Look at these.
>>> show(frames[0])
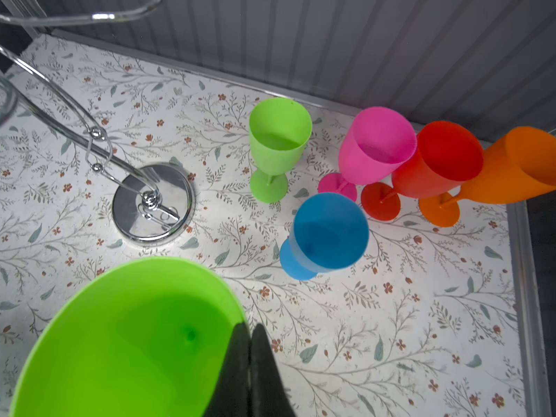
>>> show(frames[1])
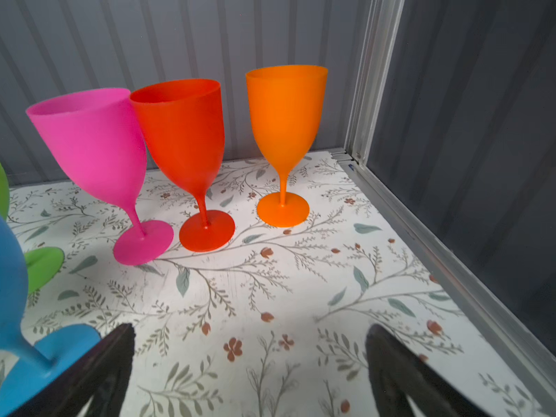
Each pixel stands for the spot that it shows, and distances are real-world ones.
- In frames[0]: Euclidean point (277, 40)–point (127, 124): 35.3 centimetres
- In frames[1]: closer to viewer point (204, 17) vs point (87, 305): Point (87, 305)
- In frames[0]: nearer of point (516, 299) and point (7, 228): Point (7, 228)
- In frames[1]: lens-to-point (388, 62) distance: 41.4 centimetres
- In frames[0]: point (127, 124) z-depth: 46.0 centimetres
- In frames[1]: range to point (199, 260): 26.9 centimetres
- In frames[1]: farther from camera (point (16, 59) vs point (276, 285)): Point (16, 59)
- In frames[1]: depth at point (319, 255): 28.0 centimetres
